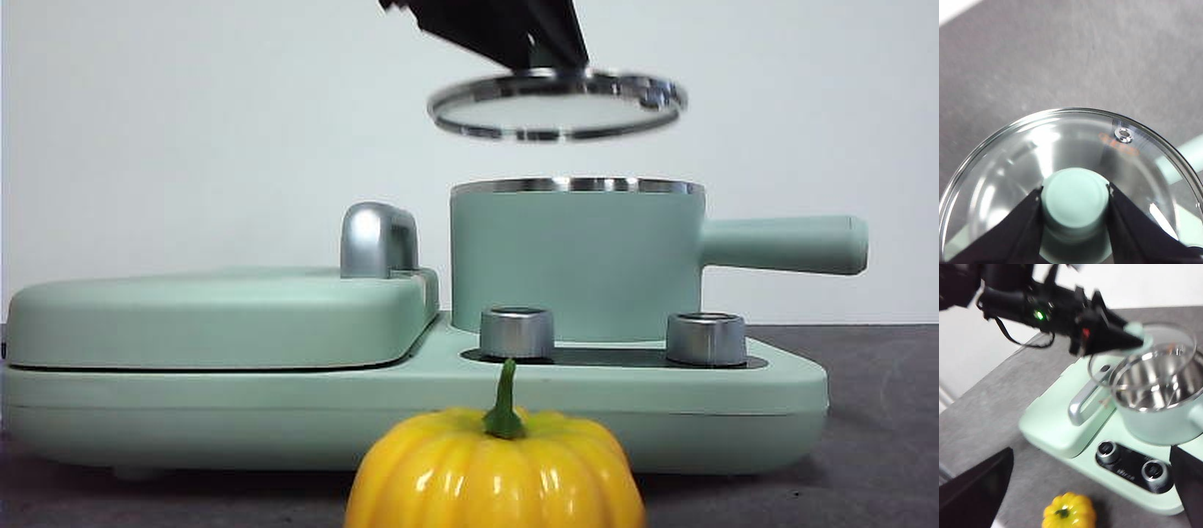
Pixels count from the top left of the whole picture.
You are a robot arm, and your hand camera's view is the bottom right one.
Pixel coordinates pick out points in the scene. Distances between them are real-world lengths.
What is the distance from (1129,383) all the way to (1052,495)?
9.83 inches

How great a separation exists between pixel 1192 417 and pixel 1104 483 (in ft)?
0.542

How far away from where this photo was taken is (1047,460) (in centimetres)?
52.8

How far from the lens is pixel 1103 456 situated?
385 mm

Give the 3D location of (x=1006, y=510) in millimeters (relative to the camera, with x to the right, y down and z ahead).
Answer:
(-121, 216, 481)

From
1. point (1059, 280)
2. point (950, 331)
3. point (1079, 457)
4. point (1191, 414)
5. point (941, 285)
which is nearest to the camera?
point (941, 285)

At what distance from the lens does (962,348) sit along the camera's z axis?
4.424 ft

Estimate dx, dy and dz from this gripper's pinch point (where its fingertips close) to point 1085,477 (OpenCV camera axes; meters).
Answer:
(0.016, 0.122, 0.336)

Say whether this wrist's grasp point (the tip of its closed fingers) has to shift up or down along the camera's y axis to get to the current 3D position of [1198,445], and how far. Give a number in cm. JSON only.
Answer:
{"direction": "down", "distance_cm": 4.4}

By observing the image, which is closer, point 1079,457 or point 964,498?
point 964,498

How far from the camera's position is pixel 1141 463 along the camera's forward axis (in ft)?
1.204

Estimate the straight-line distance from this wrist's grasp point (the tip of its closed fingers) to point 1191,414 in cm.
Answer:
25.2

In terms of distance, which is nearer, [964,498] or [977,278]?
[964,498]

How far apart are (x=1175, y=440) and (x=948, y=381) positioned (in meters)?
1.312

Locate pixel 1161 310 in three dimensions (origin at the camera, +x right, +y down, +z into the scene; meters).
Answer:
(0.296, -0.279, 0.790)

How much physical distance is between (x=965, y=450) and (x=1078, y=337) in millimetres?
483

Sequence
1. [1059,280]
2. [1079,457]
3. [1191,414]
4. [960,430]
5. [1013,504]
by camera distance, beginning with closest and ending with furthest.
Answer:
[1191,414], [1079,457], [1013,504], [960,430], [1059,280]

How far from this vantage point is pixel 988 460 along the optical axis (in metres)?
0.109

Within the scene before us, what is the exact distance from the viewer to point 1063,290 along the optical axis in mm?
330

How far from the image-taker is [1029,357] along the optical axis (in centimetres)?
92.3

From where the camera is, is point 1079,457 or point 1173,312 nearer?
point 1079,457

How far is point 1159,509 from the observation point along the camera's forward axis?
1.038 feet

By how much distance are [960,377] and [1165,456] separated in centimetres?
129.4

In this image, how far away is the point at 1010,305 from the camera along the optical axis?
31.7cm

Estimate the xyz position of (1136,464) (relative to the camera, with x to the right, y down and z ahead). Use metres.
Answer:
(0.099, 0.104, 0.371)

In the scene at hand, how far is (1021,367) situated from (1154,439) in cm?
61.4

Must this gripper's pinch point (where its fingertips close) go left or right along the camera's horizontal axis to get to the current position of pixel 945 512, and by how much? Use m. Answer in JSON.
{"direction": "left", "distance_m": 0.048}
